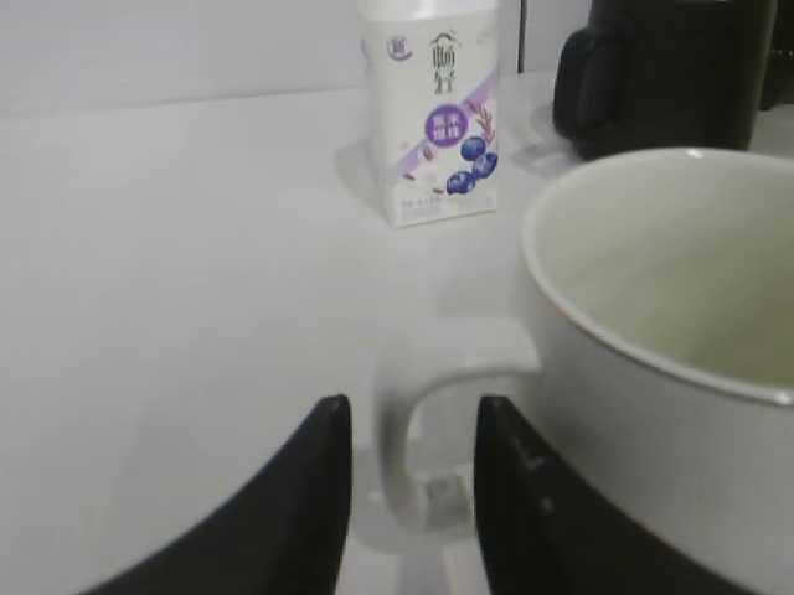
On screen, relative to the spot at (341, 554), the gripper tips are higher.
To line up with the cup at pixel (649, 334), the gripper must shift right.
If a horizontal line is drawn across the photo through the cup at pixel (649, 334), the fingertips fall below it.
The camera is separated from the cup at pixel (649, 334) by 6.6 inches.
